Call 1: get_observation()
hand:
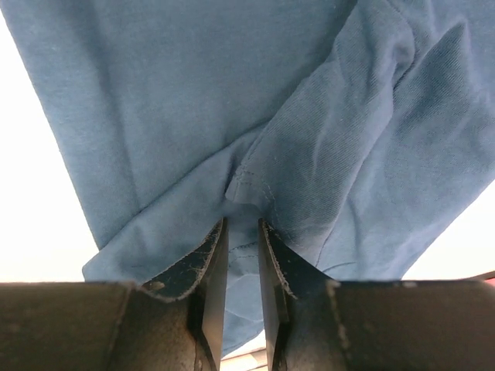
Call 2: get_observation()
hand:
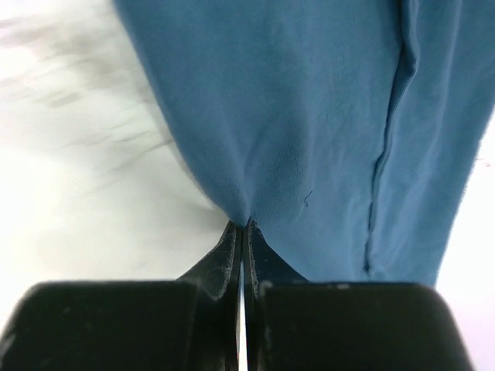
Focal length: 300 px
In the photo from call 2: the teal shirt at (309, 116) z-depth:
180 millimetres.
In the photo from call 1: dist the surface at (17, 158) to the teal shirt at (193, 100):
68 millimetres.
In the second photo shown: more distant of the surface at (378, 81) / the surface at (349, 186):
The surface at (349, 186).
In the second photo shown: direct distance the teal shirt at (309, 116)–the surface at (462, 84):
132 millimetres.
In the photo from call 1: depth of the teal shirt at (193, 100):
110 millimetres.
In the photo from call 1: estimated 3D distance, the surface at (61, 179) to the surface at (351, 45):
120 millimetres.
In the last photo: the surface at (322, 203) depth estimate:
226 millimetres.
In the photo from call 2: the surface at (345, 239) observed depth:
262 millimetres.
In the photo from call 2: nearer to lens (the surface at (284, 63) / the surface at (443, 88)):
The surface at (284, 63).
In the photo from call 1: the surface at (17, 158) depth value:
110 millimetres.
